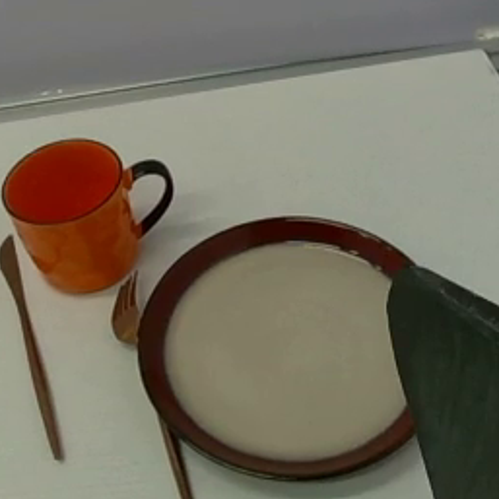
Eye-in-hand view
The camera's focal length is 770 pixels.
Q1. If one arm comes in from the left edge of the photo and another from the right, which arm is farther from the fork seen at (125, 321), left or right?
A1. right

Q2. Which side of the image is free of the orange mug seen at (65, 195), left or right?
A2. right

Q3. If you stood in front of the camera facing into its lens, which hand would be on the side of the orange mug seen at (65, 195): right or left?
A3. right

